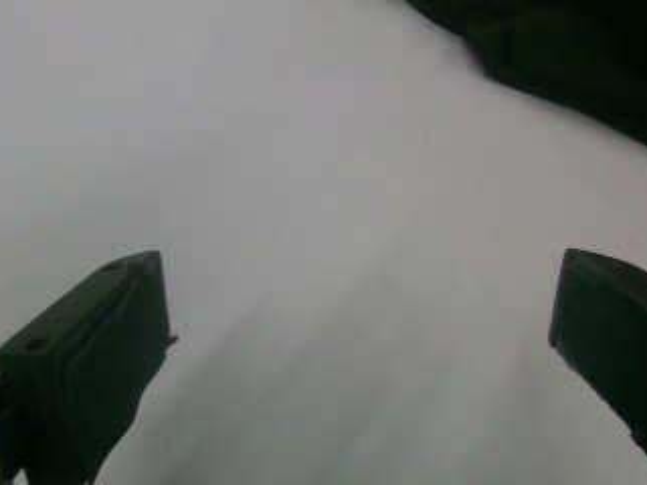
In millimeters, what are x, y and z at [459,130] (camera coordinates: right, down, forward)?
(63, -52, 203)

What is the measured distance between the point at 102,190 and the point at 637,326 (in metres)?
0.156

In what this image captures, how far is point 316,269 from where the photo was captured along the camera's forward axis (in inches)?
5.90

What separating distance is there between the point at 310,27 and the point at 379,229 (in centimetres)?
12.9

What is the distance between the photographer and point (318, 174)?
6.85 inches

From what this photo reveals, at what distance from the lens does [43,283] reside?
131mm

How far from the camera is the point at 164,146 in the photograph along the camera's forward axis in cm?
16.9

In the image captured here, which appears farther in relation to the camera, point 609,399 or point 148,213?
point 148,213

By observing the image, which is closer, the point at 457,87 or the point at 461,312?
the point at 461,312

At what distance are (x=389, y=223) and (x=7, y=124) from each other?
14.9 centimetres

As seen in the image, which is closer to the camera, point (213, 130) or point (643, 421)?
point (643, 421)

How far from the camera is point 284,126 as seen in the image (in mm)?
185

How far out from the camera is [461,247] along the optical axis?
16.5 centimetres

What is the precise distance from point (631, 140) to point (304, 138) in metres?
0.166

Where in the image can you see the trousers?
(613, 81)

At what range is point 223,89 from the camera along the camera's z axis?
19.2 centimetres

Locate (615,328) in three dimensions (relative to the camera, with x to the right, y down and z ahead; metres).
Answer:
(0.051, 0.015, 0.077)

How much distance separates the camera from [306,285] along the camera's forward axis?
0.479 feet
